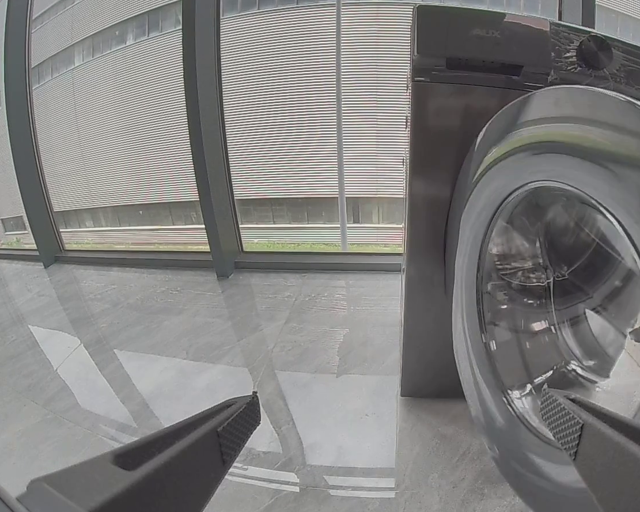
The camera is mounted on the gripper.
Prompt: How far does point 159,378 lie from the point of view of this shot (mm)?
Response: 870 mm

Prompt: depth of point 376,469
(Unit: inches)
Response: 22.0 in

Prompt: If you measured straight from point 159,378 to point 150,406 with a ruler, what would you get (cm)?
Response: 10.7 cm

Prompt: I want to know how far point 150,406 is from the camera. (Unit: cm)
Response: 77.4 cm

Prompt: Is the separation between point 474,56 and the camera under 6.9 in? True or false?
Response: false

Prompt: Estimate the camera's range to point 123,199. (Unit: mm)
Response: 1529 mm

